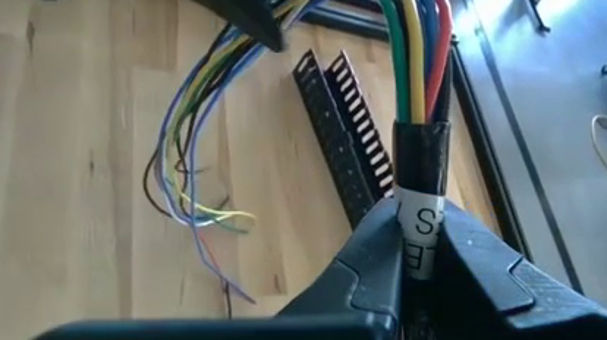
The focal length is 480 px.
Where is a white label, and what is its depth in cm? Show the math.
Location: (420, 205)
Opposite edges: (420, 192), (420, 279)
Apparent span = 279 - 192 = 87 px
Actual span ≈ 1.6 cm
Depth = focal length * actual span / apparent span = 480 * 1.6 / 87 = 8.8 cm
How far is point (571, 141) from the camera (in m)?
2.747
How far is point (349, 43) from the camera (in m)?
0.655
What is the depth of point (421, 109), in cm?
9.0
